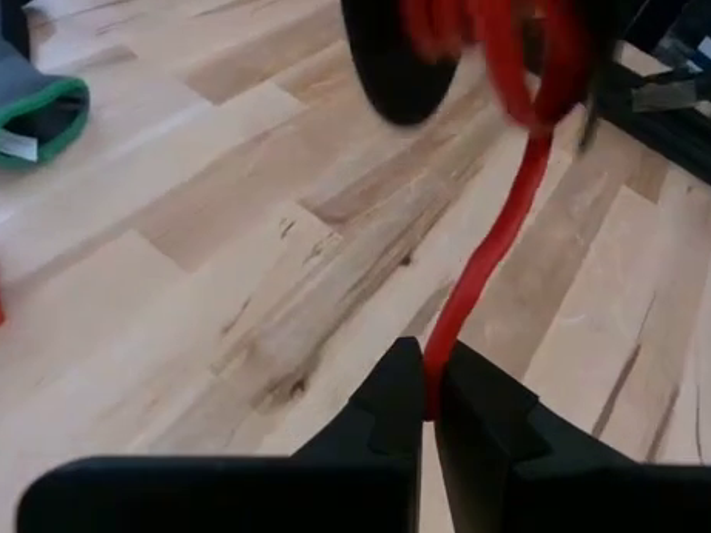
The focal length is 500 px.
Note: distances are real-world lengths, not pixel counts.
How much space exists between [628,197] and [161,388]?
0.378 meters

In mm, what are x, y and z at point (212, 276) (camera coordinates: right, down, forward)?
(-77, 5, 269)

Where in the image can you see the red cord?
(488, 268)

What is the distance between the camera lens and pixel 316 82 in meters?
0.389

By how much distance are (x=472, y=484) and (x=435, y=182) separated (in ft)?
0.997

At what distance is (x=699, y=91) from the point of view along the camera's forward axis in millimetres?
415

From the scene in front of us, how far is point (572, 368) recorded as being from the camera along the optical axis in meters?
0.292

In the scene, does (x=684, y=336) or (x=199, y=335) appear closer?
(x=199, y=335)

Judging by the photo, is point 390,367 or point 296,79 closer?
point 390,367

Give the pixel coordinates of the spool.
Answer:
(400,60)

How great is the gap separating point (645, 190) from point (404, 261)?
252mm

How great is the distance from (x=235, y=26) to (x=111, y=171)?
18.4 cm

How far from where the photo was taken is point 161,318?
248 millimetres

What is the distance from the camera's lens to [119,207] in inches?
11.02

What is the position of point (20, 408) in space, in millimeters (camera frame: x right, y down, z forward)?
(-140, 60, 210)

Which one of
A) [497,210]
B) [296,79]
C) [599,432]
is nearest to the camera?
[599,432]

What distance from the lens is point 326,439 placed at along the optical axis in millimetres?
62

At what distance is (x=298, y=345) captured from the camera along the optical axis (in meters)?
0.257

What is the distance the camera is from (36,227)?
26.0cm
